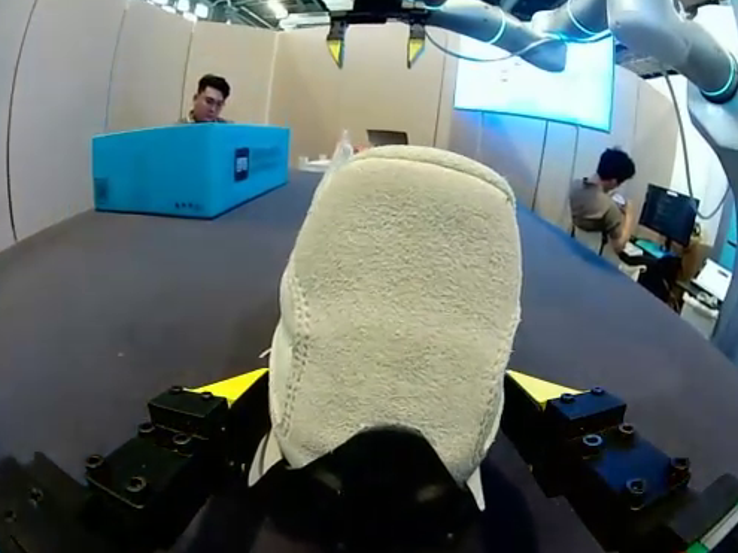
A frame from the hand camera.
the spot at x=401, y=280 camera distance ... 2.4in.
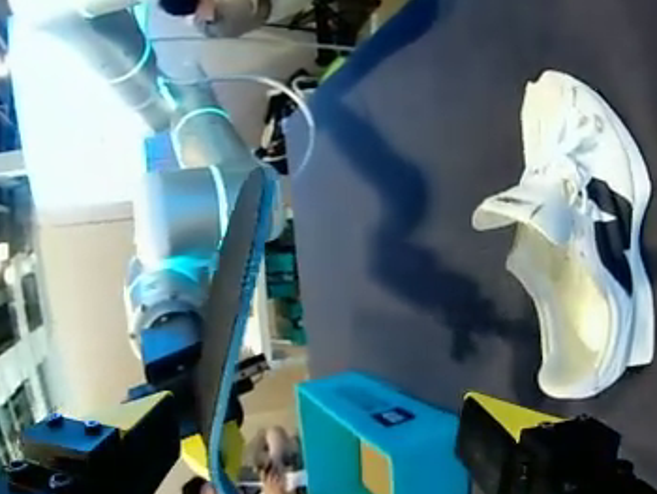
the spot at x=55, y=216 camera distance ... 75.2in.
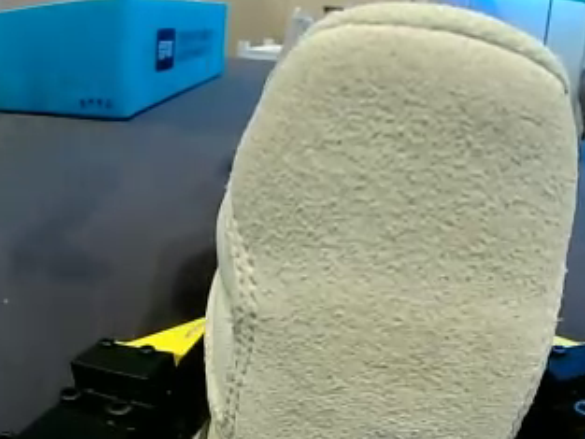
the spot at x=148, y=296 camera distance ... 6.9in.
